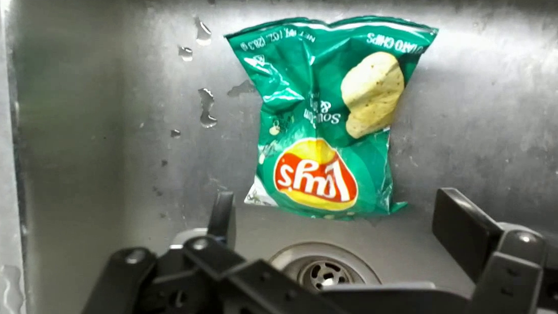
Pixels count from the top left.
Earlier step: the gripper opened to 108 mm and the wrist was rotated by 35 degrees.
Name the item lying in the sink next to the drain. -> A green bag of Lay's chips
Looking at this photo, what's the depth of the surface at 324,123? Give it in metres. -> ~0.236 m.
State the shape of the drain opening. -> Round
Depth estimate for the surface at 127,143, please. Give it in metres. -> ~0.316 m.
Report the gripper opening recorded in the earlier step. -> 108 mm
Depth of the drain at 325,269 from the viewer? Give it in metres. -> ~0.319 m.
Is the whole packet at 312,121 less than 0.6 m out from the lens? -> Yes.
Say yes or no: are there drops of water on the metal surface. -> Yes
